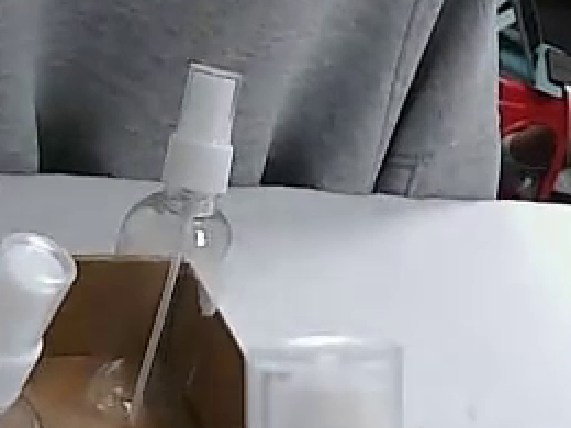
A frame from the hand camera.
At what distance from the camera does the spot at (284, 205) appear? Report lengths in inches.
25.0 inches
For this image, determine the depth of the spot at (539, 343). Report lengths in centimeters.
57.7 centimeters
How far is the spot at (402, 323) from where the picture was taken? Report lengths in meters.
0.563 meters
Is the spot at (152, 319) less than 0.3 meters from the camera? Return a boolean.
False
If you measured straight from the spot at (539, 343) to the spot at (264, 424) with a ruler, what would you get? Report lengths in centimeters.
49.1 centimeters
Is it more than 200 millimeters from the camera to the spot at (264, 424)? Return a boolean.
False
